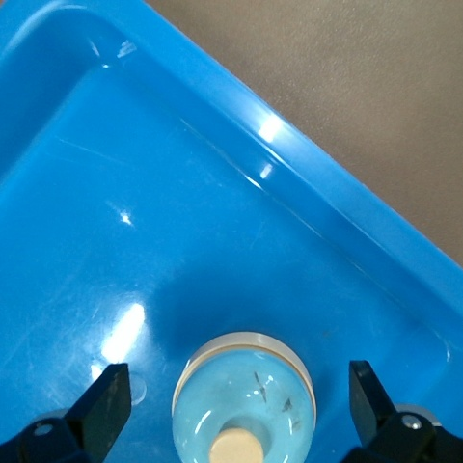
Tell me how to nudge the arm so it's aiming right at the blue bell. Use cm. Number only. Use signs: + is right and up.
+0.3, -0.3

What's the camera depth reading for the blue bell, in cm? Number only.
14.6

